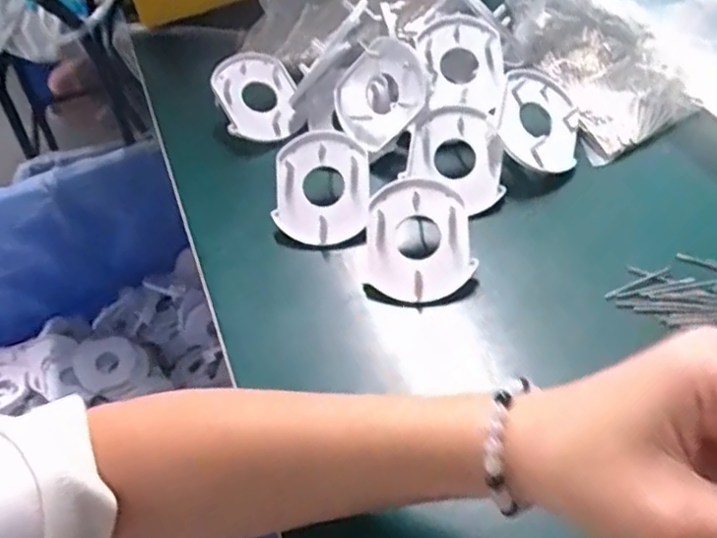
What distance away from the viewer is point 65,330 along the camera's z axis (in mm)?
835

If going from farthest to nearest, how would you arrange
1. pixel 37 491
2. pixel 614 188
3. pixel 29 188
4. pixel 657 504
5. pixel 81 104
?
1. pixel 81 104
2. pixel 29 188
3. pixel 614 188
4. pixel 37 491
5. pixel 657 504

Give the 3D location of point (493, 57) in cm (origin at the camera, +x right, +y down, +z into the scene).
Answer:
(9.3, -14.5, 46.0)

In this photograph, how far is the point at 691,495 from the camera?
177 mm

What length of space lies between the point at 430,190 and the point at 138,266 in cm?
53.9

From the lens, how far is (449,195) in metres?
0.384

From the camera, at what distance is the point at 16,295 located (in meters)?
0.790

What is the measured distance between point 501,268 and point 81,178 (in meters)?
0.511

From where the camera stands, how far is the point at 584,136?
0.437 m

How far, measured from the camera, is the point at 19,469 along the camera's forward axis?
0.828 ft

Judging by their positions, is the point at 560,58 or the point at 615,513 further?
the point at 560,58

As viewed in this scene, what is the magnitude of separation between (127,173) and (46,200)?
0.089 meters

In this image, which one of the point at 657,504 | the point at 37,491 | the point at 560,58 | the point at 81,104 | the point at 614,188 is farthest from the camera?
the point at 81,104

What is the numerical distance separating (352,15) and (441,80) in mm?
80

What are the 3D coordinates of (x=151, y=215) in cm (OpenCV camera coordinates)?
(-24.1, -6.2, 78.0)

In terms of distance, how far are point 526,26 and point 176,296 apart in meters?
0.519

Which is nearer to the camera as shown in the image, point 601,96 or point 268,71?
point 601,96

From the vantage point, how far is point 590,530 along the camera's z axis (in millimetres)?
188

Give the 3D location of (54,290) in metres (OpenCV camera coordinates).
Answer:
(-0.364, 0.025, 0.804)

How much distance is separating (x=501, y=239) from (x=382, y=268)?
0.243ft

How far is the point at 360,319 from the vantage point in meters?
0.389

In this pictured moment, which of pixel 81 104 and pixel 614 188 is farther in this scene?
pixel 81 104

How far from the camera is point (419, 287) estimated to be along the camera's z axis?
37.3 cm
